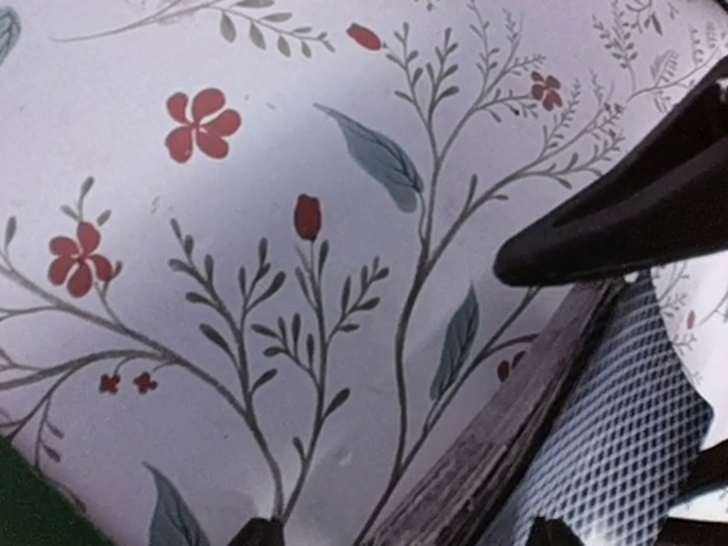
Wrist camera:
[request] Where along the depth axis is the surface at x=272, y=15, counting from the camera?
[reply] about 11.4 centimetres
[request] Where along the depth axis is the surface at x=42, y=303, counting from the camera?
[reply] about 8.6 centimetres
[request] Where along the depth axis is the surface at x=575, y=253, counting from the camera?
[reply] about 9.5 centimetres
